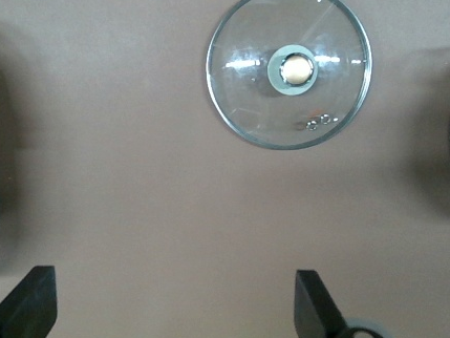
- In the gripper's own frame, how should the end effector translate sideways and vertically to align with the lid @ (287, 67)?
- Right 125 mm, then up 122 mm
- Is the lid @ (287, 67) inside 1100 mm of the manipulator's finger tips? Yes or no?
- Yes
